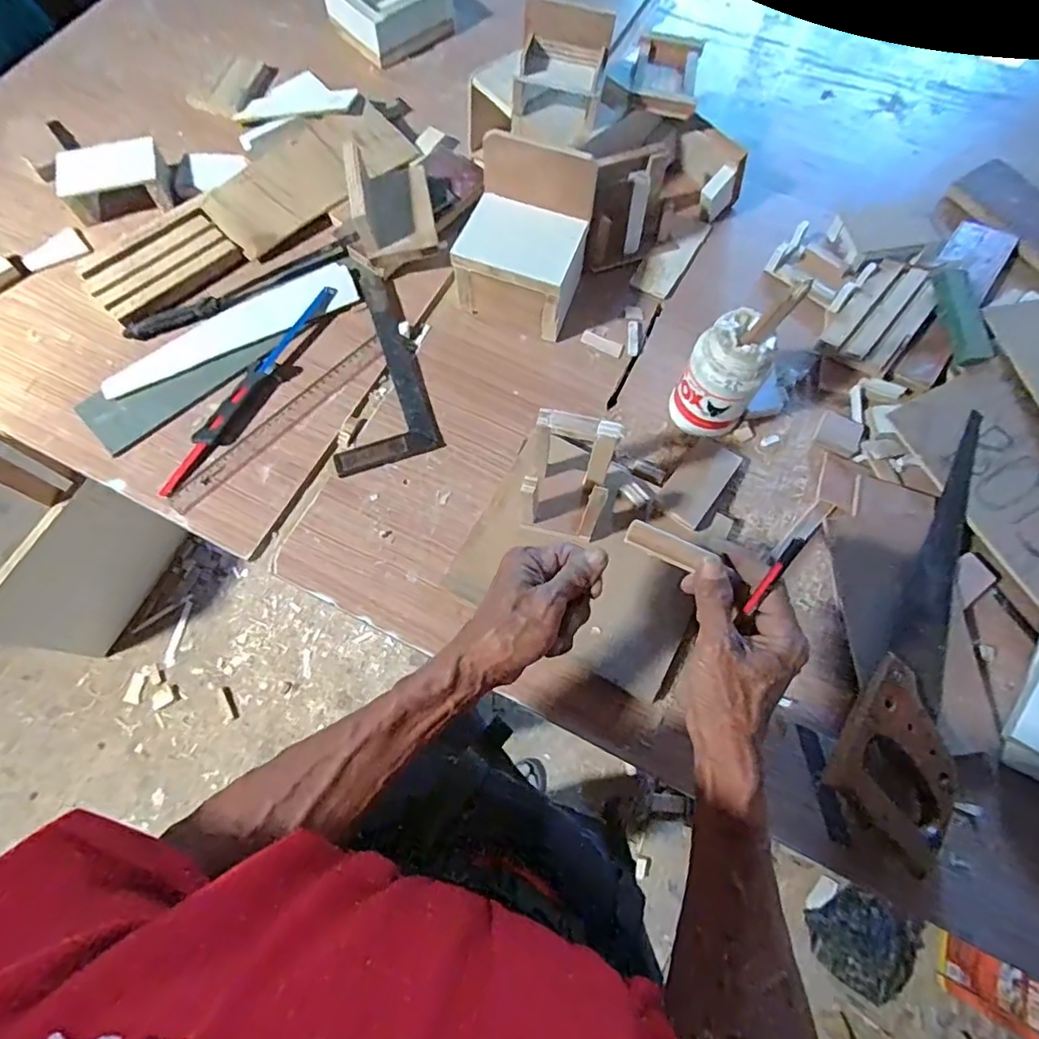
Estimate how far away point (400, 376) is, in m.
0.66
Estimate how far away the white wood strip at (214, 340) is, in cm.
67.0
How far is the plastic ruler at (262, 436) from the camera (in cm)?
63.9
